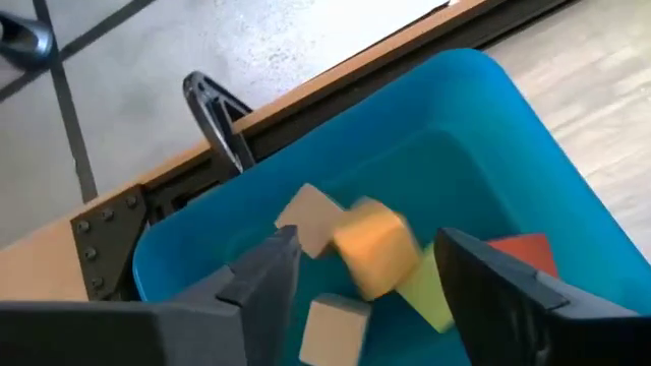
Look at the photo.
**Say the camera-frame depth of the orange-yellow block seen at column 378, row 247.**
15.6 centimeters.

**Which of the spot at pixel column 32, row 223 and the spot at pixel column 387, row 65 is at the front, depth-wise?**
The spot at pixel column 387, row 65.

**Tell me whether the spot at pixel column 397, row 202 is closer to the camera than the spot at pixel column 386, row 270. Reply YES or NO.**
NO.

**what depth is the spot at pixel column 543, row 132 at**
12.4 centimeters.

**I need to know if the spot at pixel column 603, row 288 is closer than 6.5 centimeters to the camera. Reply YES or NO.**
NO.

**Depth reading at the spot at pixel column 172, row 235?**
16.3 centimeters.

